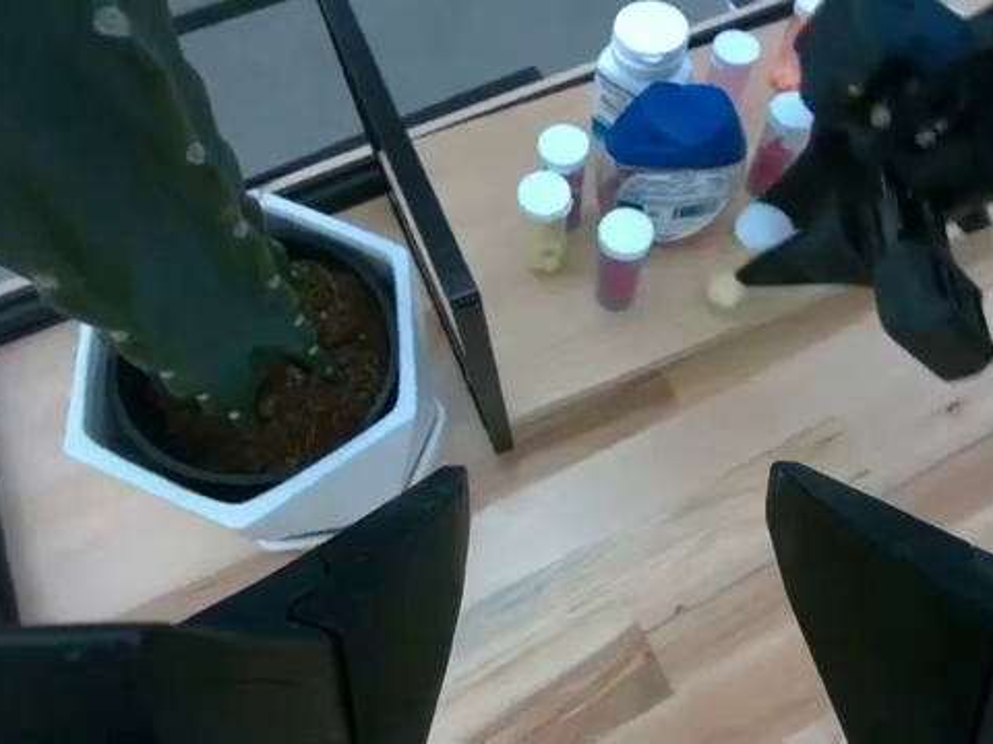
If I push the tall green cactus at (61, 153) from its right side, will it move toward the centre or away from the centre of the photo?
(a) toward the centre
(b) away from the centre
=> (b)
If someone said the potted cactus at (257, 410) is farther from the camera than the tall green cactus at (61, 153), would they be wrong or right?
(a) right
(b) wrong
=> (a)
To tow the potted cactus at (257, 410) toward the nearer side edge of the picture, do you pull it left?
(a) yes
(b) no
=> (a)
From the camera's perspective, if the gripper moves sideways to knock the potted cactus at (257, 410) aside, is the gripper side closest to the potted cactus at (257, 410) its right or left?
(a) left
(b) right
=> (a)
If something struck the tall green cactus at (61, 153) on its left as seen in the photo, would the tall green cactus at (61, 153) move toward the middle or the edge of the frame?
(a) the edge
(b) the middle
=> (b)
